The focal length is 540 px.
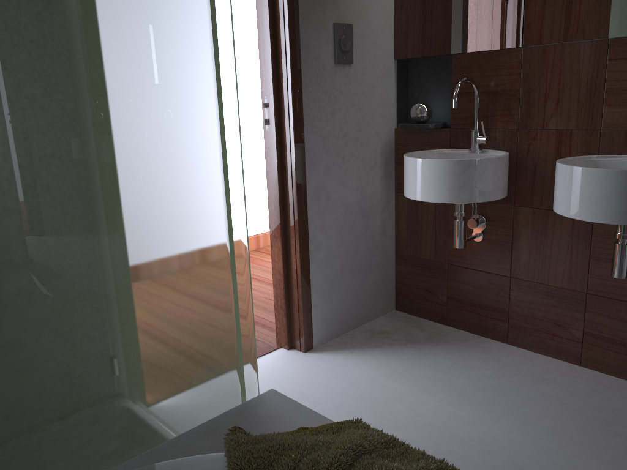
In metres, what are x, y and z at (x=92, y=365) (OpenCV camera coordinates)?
(-0.40, 0.23, 0.97)

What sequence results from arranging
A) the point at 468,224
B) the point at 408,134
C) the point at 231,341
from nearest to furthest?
1. the point at 231,341
2. the point at 468,224
3. the point at 408,134

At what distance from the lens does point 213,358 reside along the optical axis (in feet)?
3.79

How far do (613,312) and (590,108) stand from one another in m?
0.78

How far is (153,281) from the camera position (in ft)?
3.38

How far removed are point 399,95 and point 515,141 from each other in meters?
0.65

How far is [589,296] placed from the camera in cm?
214

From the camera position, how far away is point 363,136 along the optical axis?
2.51 m

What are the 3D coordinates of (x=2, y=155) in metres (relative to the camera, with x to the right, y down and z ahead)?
(-0.47, -0.12, 0.82)

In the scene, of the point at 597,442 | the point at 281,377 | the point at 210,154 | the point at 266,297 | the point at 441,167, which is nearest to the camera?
the point at 210,154

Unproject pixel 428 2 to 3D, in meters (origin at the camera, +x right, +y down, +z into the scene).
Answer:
(0.51, -1.03, 2.39)

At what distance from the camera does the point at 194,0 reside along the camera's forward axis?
3.29 feet

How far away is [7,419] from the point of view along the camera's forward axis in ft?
2.90

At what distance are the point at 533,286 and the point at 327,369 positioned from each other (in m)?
0.94

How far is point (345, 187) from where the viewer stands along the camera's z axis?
2472 mm

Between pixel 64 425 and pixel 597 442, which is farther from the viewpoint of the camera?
pixel 597 442

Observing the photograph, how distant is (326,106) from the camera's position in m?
2.31

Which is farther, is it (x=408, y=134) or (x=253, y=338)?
(x=408, y=134)

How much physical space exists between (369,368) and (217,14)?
163 cm

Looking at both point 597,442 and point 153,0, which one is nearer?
point 153,0

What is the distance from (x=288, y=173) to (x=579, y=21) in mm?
1226

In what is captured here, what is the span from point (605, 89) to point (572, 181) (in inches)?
19.0

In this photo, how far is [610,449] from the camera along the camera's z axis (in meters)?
1.71
